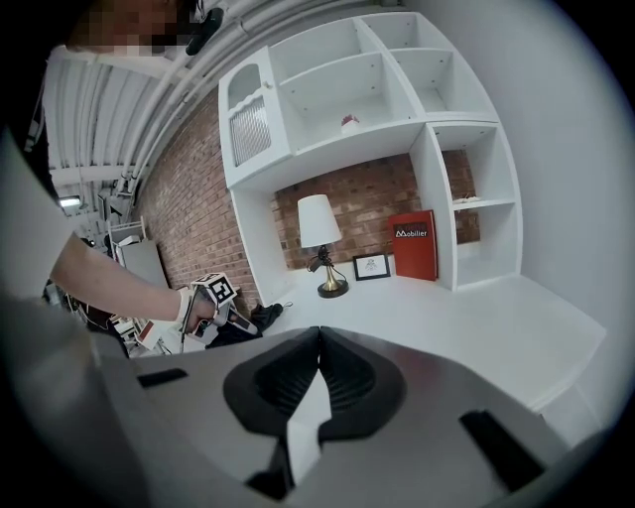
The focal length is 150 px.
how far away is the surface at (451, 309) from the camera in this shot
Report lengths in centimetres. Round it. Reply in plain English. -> Around 31 cm.
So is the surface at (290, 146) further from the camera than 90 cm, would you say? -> no
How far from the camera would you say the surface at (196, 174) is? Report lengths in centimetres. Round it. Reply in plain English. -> Roughly 99 cm from the viewpoint.
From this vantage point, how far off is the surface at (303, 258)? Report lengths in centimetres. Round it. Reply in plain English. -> Estimated at 85 cm.
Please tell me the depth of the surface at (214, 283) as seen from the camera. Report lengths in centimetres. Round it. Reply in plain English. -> That's 30 cm.
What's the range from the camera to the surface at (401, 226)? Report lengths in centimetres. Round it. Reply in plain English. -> 53 cm, roughly.
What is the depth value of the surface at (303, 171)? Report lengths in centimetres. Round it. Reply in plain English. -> 57 cm from the camera.
